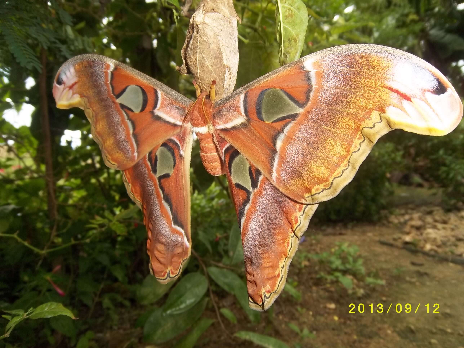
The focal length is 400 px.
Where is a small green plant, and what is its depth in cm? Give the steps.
Pixel: (344, 266)
Endpoints: (312, 254), (383, 283)
Size in the image = √((383 − 312)² + (283 − 254)²) = 77 px
Actual size ≈ 20.0 cm
Distance = focal length × actual size ÷ size in the image = 400 × 20.0 ÷ 77 = 103.9 cm
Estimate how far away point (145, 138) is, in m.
0.425
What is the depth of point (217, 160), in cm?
41.4
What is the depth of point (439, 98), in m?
0.324
